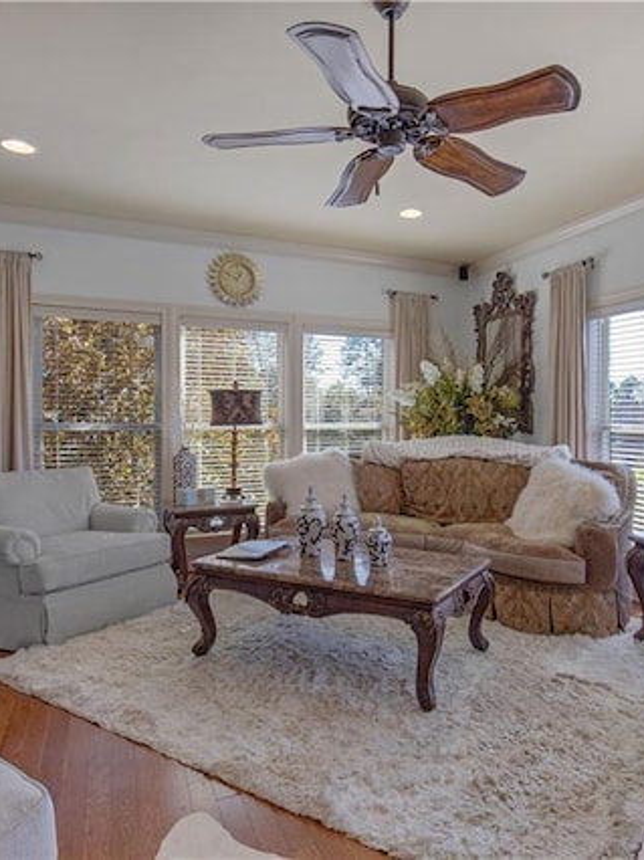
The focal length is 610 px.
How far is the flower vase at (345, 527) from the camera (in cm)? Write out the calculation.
Edge pixels: (345, 495), (345, 560)
Real span ≈ 33.3 cm
Apparent span = 560 - 495 = 65 px
Depth = focal length × real span / apparent span = 610 × 33.3 / 65 = 312.5 cm
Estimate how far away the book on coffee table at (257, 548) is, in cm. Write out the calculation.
Edge pixels: (222, 550), (285, 550)
Real span ≈ 32.6 cm
Apparent span = 285 - 222 = 63 px
Depth = focal length × real span / apparent span = 610 × 32.6 / 63 = 315.7 cm
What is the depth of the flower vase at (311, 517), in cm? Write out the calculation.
Edge pixels: (311, 486), (311, 557)
Real span ≈ 36.9 cm
Apparent span = 557 - 486 = 71 px
Depth = focal length × real span / apparent span = 610 × 36.9 / 71 = 317.0 cm
